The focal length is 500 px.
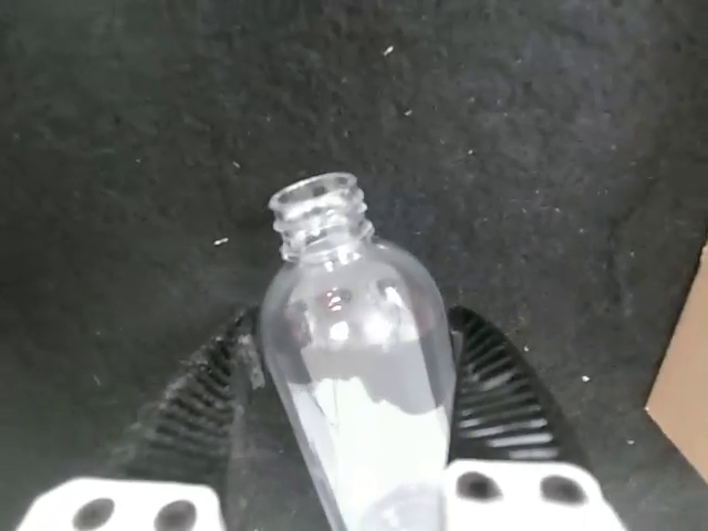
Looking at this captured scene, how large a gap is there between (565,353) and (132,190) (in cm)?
12.7

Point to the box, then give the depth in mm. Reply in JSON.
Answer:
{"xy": [679, 375], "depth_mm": 144}

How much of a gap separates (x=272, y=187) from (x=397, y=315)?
0.043 m

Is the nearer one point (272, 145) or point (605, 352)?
point (272, 145)

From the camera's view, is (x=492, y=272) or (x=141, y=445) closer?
(x=141, y=445)

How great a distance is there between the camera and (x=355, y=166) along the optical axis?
4.78 inches

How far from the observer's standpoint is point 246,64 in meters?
0.111

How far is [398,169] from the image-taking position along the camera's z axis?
0.402ft

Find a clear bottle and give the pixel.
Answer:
(355,375)

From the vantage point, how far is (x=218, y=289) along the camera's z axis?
0.432ft

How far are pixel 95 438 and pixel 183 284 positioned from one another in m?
0.058

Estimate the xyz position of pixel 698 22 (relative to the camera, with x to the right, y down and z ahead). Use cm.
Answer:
(8.1, -5.5, 11.5)

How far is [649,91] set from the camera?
12.1 centimetres

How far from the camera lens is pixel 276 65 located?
0.112 m

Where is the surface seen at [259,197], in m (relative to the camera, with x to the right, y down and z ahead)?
(-0.022, -0.015, 0.123)

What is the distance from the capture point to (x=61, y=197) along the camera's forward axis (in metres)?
0.120

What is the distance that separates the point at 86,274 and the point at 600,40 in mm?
136

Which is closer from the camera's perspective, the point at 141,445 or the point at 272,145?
the point at 141,445

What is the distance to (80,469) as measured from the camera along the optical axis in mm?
152
